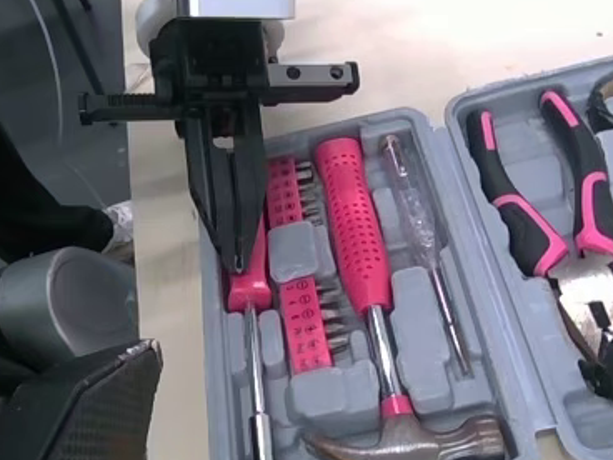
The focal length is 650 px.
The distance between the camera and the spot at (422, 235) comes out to 29 cm.
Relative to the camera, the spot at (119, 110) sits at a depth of 29 cm.
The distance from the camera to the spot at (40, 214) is 103 cm.
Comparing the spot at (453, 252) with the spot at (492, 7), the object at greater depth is the spot at (492, 7).
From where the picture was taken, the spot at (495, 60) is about 38 cm away.
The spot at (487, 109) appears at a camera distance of 33 cm.
